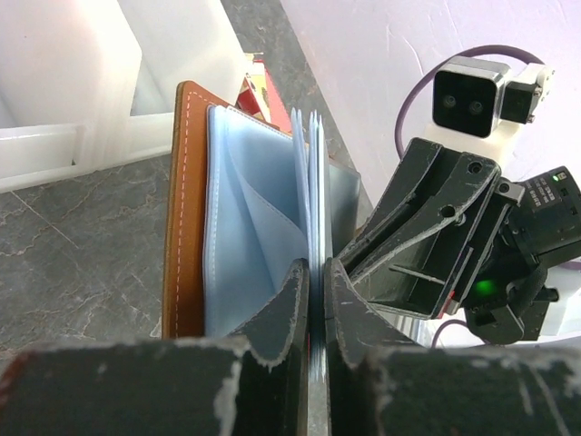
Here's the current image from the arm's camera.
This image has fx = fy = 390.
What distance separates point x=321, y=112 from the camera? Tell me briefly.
Seen from the camera, point x=321, y=112 lies at a depth of 0.644 m.
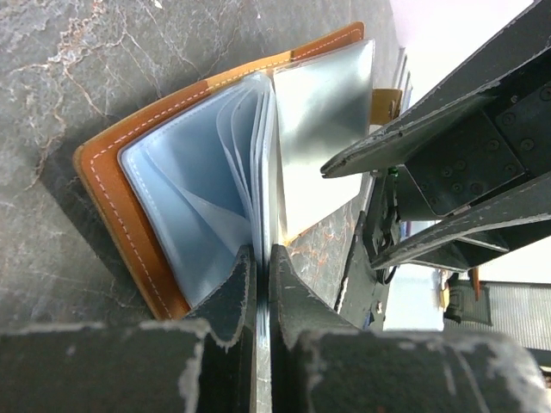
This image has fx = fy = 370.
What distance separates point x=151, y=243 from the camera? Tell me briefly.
Seen from the camera, point x=151, y=243 lies at a depth of 0.117 m.
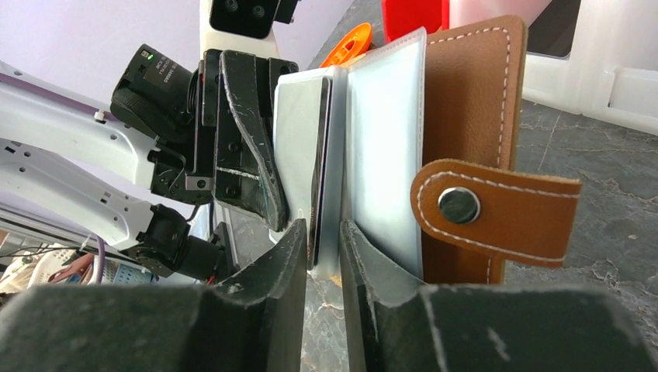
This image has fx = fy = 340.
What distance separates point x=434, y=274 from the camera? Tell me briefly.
Seen from the camera, point x=434, y=274 lies at a depth of 0.117 m.
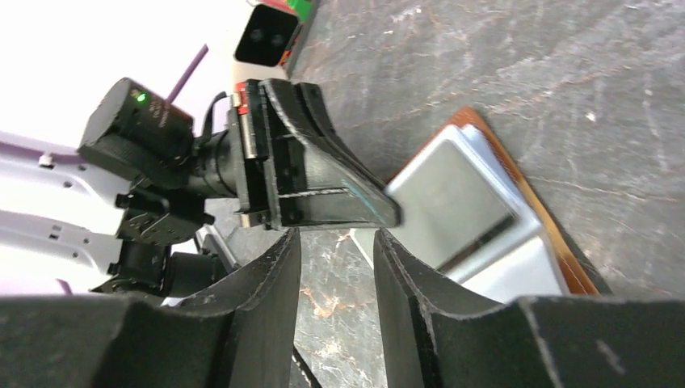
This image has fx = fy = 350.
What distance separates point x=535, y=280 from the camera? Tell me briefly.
Seen from the camera, point x=535, y=280 lies at a depth of 0.155 m.
